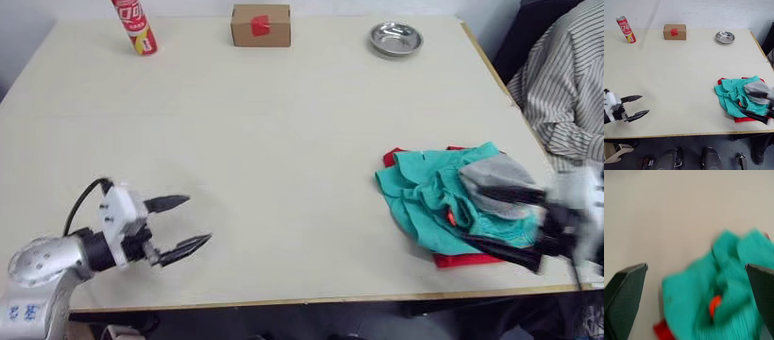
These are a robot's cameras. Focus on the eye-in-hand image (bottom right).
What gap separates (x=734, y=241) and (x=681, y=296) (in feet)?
0.415

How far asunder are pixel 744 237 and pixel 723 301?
0.113 metres

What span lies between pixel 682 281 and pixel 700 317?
1.73 inches

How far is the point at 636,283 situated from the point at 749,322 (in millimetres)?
98

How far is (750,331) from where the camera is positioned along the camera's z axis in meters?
0.116

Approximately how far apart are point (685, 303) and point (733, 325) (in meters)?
0.054

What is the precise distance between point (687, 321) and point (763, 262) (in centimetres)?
13.2

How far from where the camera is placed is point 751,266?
0.316 feet

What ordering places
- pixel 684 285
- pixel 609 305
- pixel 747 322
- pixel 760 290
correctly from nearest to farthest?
pixel 609 305 < pixel 760 290 < pixel 747 322 < pixel 684 285

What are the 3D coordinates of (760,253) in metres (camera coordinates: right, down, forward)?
(0.104, -0.002, 0.203)

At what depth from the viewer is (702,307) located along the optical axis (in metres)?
0.150

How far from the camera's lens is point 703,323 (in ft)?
0.449

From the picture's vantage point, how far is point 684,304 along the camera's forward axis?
0.149 m

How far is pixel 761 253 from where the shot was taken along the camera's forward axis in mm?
202

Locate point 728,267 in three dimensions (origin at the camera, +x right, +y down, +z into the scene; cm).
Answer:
(4.9, 1.6, 17.7)

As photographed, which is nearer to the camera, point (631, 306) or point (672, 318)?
point (631, 306)

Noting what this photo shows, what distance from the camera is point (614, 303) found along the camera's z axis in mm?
58

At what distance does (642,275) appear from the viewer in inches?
3.82

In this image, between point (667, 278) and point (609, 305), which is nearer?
point (609, 305)

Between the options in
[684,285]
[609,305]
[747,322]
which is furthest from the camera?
[684,285]

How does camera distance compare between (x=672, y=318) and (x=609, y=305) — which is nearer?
(x=609, y=305)

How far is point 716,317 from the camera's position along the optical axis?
13.1 centimetres

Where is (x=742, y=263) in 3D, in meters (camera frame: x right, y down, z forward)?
(0.072, 0.011, 0.187)
